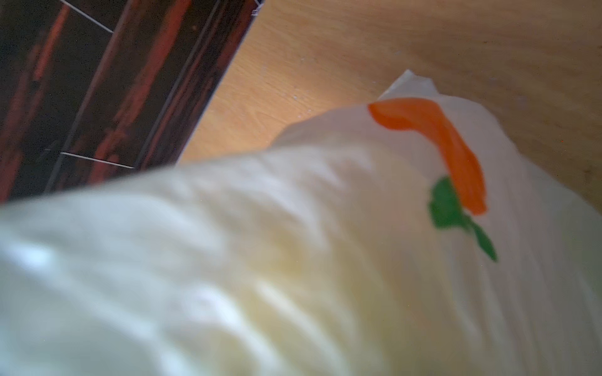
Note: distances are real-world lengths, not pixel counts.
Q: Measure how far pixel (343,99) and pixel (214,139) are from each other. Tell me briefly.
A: Somewhere around 27.0 cm.
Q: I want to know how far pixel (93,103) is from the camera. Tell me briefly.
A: About 38.7 cm from the camera.
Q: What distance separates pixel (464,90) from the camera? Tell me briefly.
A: About 23.0 cm.
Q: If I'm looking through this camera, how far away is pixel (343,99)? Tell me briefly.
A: Pixel (343,99) sits about 29.9 cm away.
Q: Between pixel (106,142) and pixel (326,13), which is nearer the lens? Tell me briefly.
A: Pixel (326,13) is closer to the camera.
